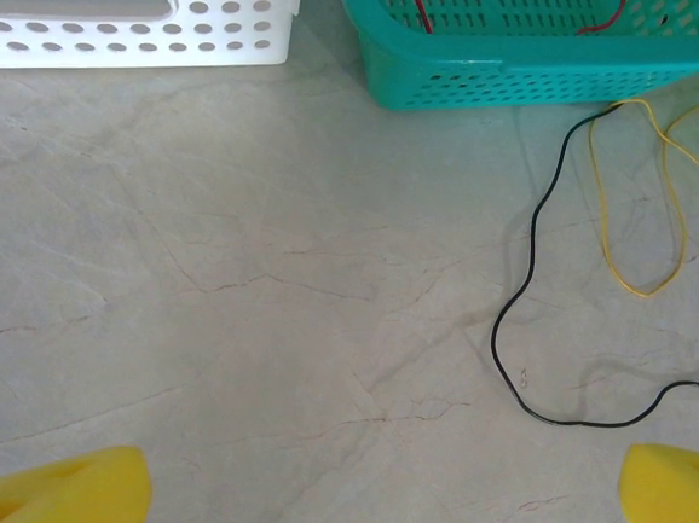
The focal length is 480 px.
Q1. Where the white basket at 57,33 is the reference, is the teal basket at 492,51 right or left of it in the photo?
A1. Right.

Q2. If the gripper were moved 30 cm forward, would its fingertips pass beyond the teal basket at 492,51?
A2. Yes.

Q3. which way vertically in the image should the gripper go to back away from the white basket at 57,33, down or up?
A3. Down.

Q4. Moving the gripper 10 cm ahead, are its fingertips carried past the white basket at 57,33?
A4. No.

